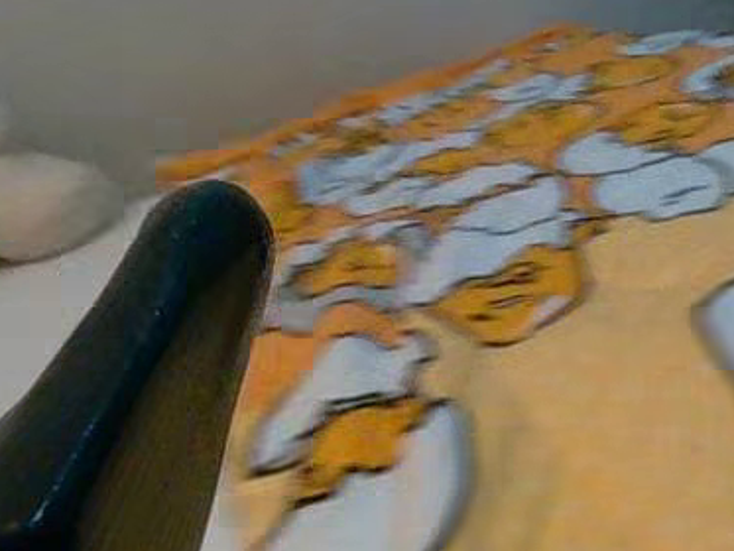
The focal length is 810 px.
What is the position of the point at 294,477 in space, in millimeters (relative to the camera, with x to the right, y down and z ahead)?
(-41, 116, 481)

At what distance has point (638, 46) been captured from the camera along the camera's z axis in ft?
3.62

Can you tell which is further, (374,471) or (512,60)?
(512,60)

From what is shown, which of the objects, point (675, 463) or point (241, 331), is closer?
point (241, 331)

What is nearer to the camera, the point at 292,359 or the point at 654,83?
the point at 292,359

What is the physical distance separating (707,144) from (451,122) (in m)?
0.42

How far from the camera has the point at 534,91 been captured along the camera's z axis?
3.525 feet

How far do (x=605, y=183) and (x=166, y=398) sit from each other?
677mm

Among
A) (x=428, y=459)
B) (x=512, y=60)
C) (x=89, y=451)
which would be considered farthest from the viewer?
(x=512, y=60)

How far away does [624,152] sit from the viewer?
754 millimetres

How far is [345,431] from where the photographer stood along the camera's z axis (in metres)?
0.50

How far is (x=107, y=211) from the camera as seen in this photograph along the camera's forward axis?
1.18 metres

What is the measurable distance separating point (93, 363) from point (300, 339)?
567 millimetres

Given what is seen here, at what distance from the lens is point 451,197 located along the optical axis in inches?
31.75

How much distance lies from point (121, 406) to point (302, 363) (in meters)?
0.54

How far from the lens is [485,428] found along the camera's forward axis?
1.459 ft

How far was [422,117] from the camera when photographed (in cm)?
114.3

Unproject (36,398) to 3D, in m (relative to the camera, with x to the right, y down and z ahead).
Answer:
(-0.027, 0.010, 0.069)

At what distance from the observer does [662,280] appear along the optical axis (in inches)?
20.62

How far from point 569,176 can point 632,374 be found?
0.35 m

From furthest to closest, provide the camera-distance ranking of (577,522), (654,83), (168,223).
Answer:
1. (654,83)
2. (577,522)
3. (168,223)

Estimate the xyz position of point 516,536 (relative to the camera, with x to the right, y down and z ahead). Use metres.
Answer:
(0.066, 0.114, 0.357)

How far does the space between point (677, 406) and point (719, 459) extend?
45 millimetres
